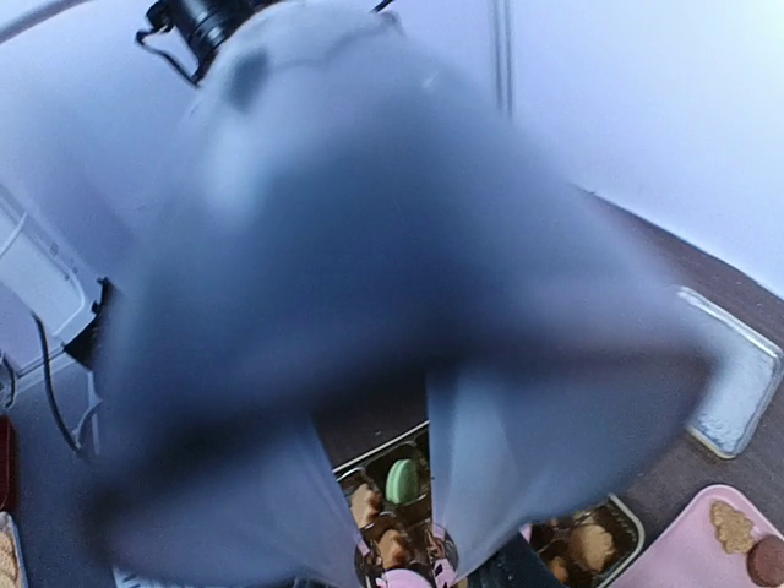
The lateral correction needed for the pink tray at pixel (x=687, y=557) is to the right.
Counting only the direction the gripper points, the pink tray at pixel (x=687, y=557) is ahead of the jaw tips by 6.2 centimetres.
